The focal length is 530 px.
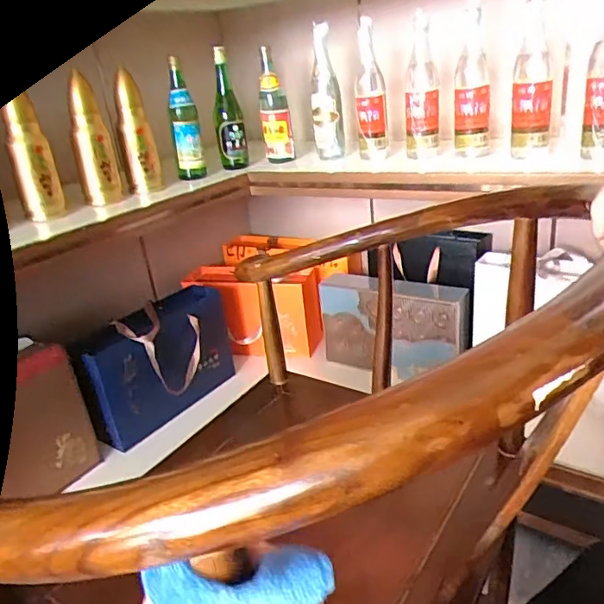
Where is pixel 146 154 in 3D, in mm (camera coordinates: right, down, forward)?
(-316, -300, 1072)

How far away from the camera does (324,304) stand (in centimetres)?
134.8

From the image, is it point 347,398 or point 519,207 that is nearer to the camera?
point 519,207

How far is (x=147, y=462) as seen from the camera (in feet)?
3.914

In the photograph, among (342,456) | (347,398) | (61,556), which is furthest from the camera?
(347,398)

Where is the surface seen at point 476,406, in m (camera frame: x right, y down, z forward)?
(0.065, 0.039, 0.197)

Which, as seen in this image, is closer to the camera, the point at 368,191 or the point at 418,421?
the point at 418,421

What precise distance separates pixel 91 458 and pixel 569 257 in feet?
3.611

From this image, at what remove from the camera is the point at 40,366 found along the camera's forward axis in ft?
3.283

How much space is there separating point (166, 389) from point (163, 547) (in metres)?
1.041

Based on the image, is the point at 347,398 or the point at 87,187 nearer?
the point at 347,398

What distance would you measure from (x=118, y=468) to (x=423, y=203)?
0.849 meters

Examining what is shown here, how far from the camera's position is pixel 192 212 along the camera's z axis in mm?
1195

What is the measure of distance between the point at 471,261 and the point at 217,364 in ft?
2.182

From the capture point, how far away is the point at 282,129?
1.246m

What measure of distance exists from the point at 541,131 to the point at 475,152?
123 mm

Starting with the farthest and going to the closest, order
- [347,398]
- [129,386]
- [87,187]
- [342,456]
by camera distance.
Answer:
[129,386]
[87,187]
[347,398]
[342,456]

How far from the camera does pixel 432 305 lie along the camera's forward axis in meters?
1.199

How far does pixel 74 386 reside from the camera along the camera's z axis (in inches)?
41.36

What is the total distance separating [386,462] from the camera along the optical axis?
191 millimetres

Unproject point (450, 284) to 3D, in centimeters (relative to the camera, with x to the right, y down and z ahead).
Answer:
(36.1, -4.3, 128.3)

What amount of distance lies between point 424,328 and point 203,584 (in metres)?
1.074

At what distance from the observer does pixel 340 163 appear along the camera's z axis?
1.213 meters
